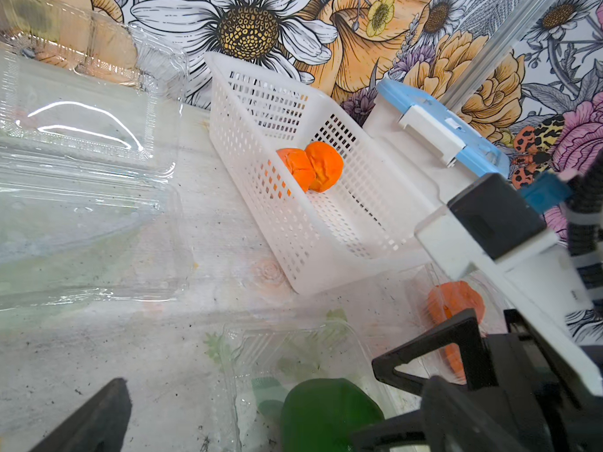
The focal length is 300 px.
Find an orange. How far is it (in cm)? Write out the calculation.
Position in the image: (326, 160)
Edges: (322, 142), (328, 188)
Span in the image = √((328 − 322)² + (188 − 142)²) = 46 px
Physical span ≈ 6.8 cm
Depth = focal length × physical span / span in the image = 300 × 6.8 / 46 = 44.3 cm
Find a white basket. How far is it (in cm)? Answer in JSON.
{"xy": [323, 229], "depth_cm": 25.7}
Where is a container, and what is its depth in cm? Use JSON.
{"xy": [276, 356], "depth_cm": 26.4}
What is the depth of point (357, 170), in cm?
50.2
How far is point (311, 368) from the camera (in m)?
0.273
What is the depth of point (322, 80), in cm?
60.3
